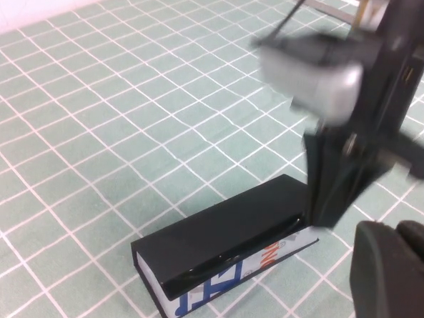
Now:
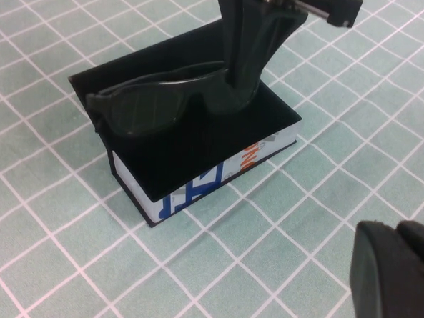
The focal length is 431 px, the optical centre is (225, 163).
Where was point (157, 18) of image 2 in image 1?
[174, 109]
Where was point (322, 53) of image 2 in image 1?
hidden
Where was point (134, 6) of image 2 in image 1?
[153, 99]
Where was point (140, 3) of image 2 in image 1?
[159, 95]
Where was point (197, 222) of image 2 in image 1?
[213, 309]
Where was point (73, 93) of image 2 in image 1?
[95, 181]
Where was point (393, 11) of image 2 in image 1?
hidden
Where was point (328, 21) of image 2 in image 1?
moved
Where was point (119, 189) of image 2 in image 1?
[137, 275]
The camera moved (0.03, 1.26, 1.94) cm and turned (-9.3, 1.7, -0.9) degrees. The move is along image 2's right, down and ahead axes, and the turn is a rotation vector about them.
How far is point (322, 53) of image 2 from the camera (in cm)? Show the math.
Match in image 1: hidden, so can't triangulate
Depth by eye ≈ 51.4 cm
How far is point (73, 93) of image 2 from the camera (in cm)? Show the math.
Match in image 1: (95, 181)
Lens distortion: small
With the camera's turn undone = (95, 181) rotated by (9.3, -1.7, 0.9) degrees = (80, 108)
Shift in y = 108 − 93 = 15 px
Pixels from centre = 108 − 163 = -55 px
Depth = (focal length × move down − pixels from centre × move ahead) ÷ shift = (431 × 1.26 − (-55) × 1.94) ÷ 15 = (543.06 − (-106.7)) ÷ 15 = 649.76 ÷ 15 = 43.3 cm
